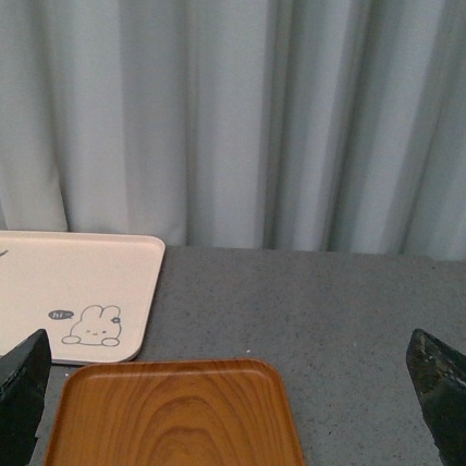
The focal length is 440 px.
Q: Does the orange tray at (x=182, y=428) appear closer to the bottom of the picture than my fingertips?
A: yes
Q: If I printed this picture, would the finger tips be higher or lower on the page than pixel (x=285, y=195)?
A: lower
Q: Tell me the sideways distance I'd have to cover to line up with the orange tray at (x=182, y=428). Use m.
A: left 0.011
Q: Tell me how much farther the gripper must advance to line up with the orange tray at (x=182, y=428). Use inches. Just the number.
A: 7.3
